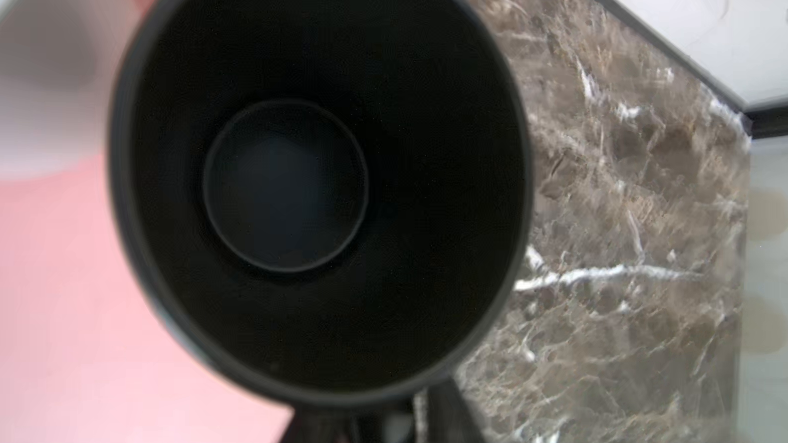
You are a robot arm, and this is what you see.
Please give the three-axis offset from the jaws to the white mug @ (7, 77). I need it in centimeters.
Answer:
7.0 left, then 7.6 up, then 0.1 forward
